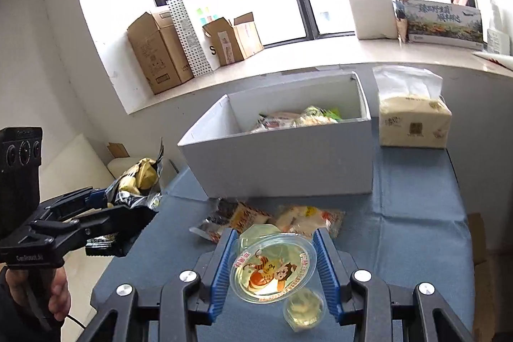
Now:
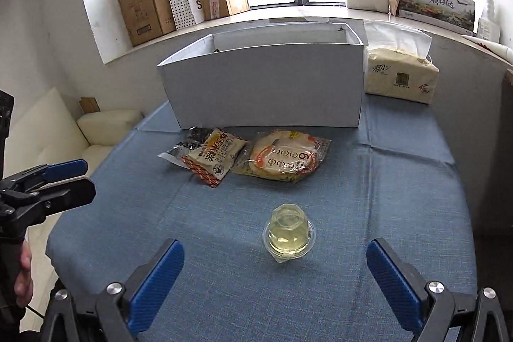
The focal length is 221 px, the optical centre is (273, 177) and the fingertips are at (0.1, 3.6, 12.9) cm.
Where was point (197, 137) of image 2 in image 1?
[223, 213]
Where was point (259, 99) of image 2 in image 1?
[276, 175]
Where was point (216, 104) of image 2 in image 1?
[237, 179]
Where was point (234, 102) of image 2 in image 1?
[254, 178]
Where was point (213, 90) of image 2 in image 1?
[233, 168]
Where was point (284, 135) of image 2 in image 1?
[301, 213]
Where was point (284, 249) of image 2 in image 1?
[299, 320]
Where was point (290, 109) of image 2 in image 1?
[306, 183]
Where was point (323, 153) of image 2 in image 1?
[337, 228]
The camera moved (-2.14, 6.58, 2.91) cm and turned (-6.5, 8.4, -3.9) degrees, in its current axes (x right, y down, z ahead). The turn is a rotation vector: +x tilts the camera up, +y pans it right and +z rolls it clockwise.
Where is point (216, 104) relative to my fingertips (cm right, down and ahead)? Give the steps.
In image 1: (237, 179)
Lens distortion: too large to triangulate
Depth: about 30.2 cm
Right of the camera: about -8.4 cm
Down from the camera: about -10.7 cm
From the fingertips = (right, down, depth) - fingertips = (-8.4, -10.7, 30.2) - (0.1, 3.6, 12.9) = (-8.5, -14.3, 17.3) cm
Between the fingers? no
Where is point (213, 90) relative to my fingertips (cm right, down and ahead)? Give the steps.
In image 1: (233, 168)
Lens distortion: too large to triangulate
Depth: about 28.5 cm
Right of the camera: about -8.4 cm
Down from the camera: about -12.3 cm
From the fingertips = (right, down, depth) - fingertips = (-8.4, -12.3, 28.5) - (0.1, 3.6, 12.9) = (-8.5, -15.9, 15.6) cm
Between the fingers? no
